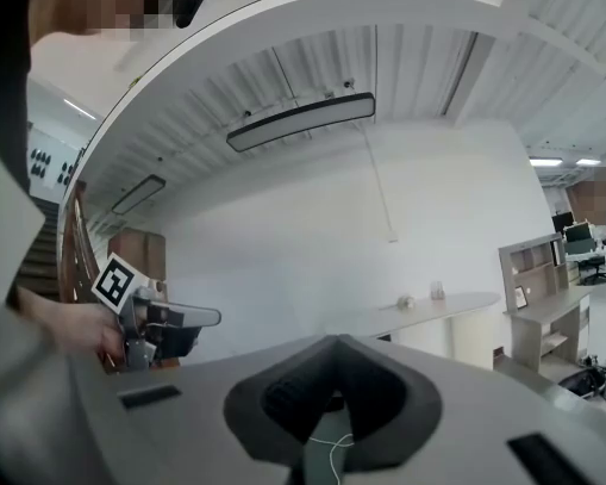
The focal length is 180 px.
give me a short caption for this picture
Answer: gripper's view of a white-walled office
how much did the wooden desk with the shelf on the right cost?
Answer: can't tell from the photo
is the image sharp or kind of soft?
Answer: a bit soft, with wide-angle distortion
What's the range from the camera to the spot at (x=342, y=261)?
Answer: 1.59 metres.
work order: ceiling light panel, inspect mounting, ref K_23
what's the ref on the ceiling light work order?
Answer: K_23
